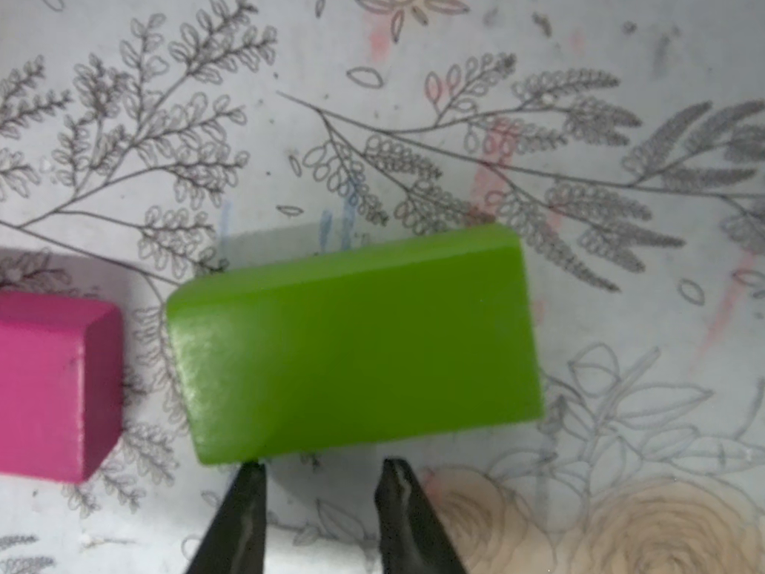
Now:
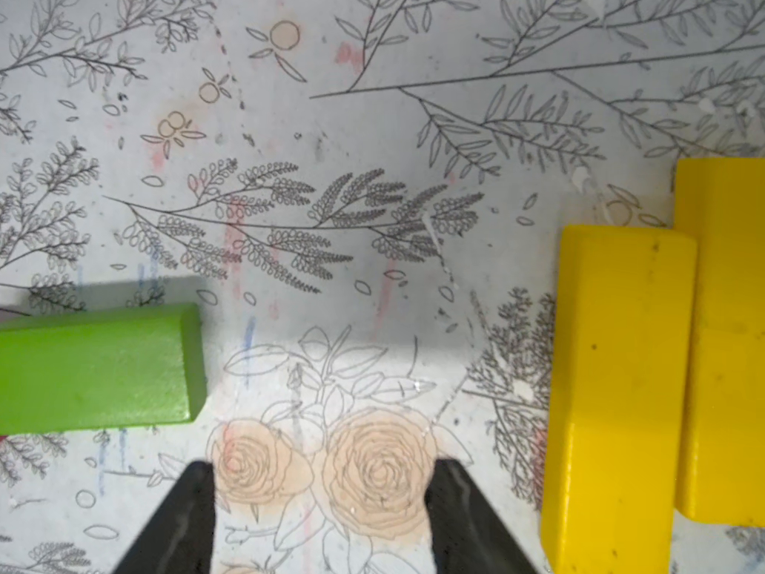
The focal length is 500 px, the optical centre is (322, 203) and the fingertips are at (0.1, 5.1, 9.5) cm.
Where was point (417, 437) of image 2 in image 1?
[731, 529]
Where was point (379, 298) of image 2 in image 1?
[716, 312]
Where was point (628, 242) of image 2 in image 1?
out of view
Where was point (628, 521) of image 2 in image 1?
out of view
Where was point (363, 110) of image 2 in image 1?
out of view
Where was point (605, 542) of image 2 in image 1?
out of view
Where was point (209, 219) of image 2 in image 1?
[452, 151]
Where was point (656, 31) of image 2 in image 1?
out of view
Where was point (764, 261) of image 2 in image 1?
out of view
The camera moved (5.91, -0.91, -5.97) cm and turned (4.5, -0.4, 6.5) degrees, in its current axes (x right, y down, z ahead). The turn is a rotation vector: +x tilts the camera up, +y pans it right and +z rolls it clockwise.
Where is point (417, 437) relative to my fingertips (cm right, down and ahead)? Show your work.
Match in image 1: (731, 529)
Lens distortion: small
Corrected for the turn = (731, 529) rotated by (-4.5, 0.4, -6.5) degrees = (798, 537)
Shift in x = 798 - 417 = 381 px
Pixels from centre = 798 - 322 = 476 px
Depth = (focal length * move right - pixels from centre * move ahead) / shift = (500 * 5.91 - 476 * (-5.97)) / 381 = (2955 - (-2841.72)) / 381 = 5796.72 / 381 = 15.2 cm
Right of the camera: about 2.9 cm
Down from the camera: about 6.7 cm
Offset = (right, down, depth) - fingertips = (2.9, 6.7, 15.2) - (0.1, 5.1, 9.5) = (2.8, 1.6, 5.7) cm
Would the fingertips close on that exact spot? no
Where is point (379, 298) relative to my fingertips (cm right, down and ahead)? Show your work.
Match in image 1: (716, 312)
Lens distortion: small
Corrected for the turn = (716, 312) rotated by (-4.5, 0.4, -6.5) degrees = (741, 308)
Shift in x = 741 - 379 = 362 px
Pixels from centre = 741 - 322 = 419 px
Depth = (focal length * move right - pixels from centre * move ahead) / shift = (500 * 5.91 - 419 * (-5.97)) / 362 = (2955 - (-2501.43)) / 362 = 5456.43 / 362 = 15.1 cm
Right of the camera: about 1.7 cm
Down from the camera: about 2.7 cm
Offset = (right, down, depth) - fingertips = (1.7, 2.7, 15.1) - (0.1, 5.1, 9.5) = (1.6, -2.4, 5.6) cm
Would the fingertips close on that exact spot? no
